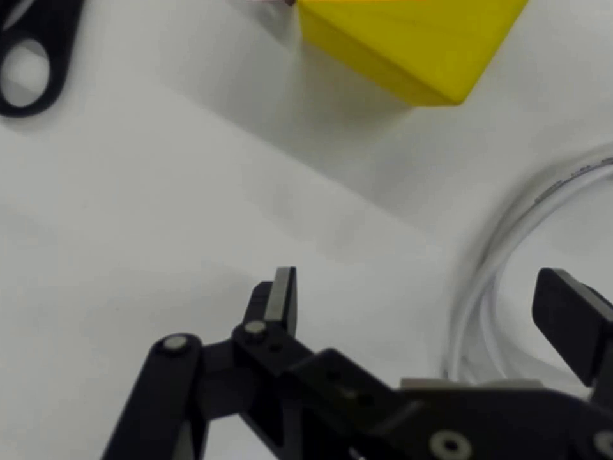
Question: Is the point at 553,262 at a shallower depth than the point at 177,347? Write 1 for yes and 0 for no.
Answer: 0

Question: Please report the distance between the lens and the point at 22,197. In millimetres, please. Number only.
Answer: 173

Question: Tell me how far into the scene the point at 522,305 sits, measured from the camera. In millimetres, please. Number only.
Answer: 183

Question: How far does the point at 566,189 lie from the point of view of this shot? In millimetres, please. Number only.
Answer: 169

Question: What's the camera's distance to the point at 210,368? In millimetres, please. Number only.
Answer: 108

